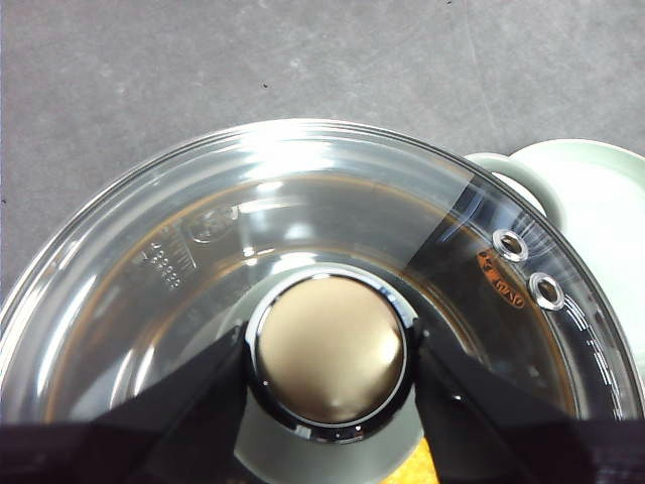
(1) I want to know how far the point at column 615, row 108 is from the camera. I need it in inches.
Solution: Around 17.3 in
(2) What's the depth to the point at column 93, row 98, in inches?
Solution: Around 15.6 in
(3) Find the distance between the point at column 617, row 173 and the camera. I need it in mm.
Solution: Around 391 mm
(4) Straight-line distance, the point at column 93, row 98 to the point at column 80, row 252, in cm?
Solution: Around 26.5 cm
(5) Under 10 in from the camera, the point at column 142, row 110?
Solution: No
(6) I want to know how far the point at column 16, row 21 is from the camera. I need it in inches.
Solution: Around 17.0 in
